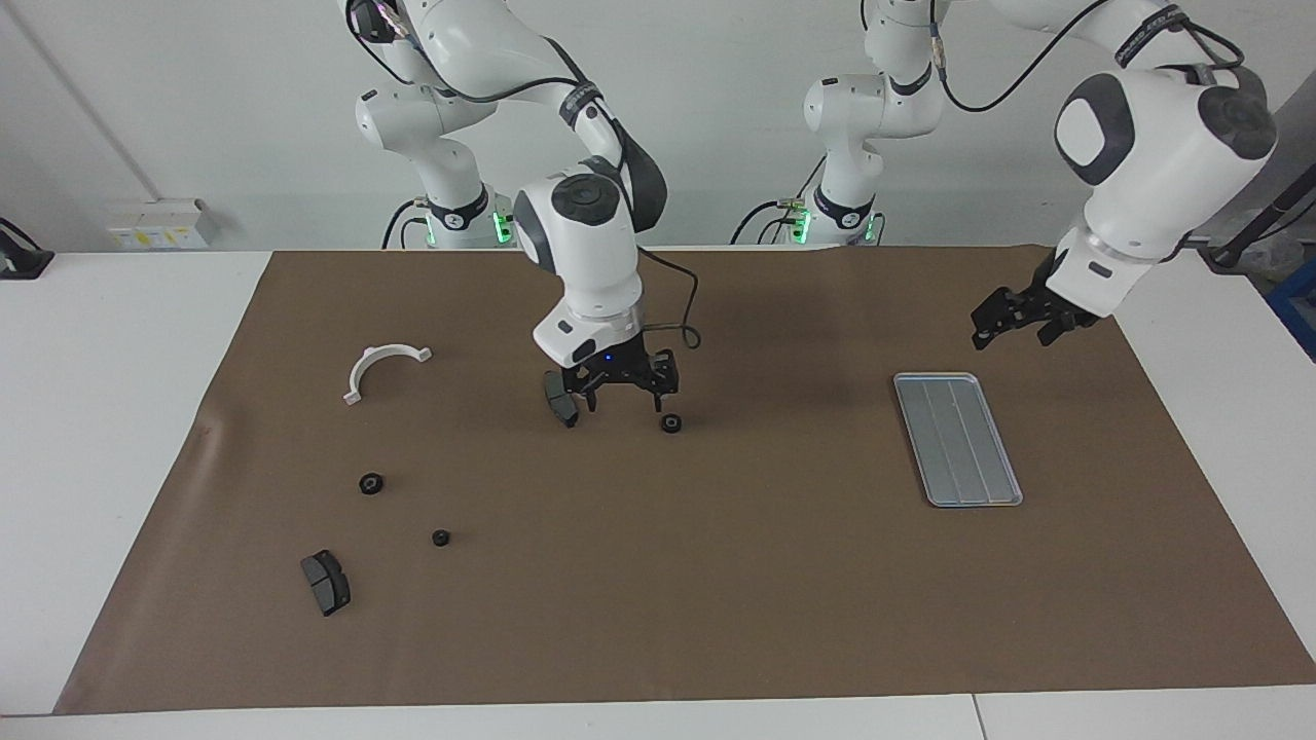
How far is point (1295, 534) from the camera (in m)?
0.93
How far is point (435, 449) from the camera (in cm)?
97.5
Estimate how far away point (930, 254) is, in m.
1.24
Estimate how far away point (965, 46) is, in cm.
158.8
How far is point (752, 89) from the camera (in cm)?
166.5
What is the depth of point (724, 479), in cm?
95.5
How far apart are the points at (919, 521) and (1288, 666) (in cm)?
48.3
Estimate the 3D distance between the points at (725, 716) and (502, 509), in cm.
40.9
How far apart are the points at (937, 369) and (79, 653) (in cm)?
129.2
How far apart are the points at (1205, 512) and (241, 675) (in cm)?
135.9
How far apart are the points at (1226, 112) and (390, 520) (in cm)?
102.2
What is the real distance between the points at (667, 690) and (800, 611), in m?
0.20
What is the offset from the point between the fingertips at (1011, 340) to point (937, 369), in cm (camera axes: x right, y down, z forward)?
2.5, 3.6, 27.1
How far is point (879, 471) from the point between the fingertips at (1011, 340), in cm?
27.5
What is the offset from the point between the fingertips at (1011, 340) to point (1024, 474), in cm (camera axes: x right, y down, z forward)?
11.1, 19.7, 16.2
